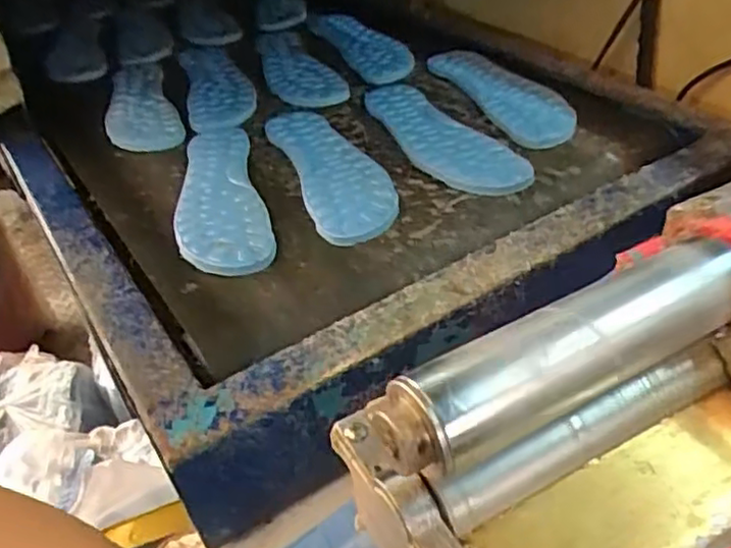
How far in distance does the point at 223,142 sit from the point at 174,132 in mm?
67

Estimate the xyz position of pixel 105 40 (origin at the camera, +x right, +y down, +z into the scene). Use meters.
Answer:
(-0.356, -0.320, 0.944)

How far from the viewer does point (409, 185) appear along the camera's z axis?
2.072 ft

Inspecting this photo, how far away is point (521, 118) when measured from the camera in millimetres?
709

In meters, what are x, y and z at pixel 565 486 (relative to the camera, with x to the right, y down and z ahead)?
(0.079, 0.084, 0.271)

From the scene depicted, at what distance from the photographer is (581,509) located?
0.263 metres

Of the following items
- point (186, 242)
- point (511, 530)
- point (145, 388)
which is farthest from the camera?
point (186, 242)

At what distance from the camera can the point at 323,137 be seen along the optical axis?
70.7cm

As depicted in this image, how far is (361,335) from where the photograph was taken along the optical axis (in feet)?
1.571

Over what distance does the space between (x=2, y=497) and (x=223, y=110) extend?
1.877ft

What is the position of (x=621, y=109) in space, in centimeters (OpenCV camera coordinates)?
(27.5, -17.7, 74.2)

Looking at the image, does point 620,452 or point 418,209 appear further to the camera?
point 418,209

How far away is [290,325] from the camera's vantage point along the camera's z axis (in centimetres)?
50.8

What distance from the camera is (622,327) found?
0.890 feet

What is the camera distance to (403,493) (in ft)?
0.872

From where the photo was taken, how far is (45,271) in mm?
1730

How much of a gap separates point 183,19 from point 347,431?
86.7 cm

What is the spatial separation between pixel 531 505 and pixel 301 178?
1.445 feet

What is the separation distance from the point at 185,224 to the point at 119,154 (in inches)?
7.26

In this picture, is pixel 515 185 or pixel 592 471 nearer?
pixel 592 471

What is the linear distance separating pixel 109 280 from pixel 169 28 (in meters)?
0.571

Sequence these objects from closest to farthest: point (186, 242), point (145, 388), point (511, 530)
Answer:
point (511, 530)
point (145, 388)
point (186, 242)

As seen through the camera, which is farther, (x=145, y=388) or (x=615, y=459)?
(x=145, y=388)
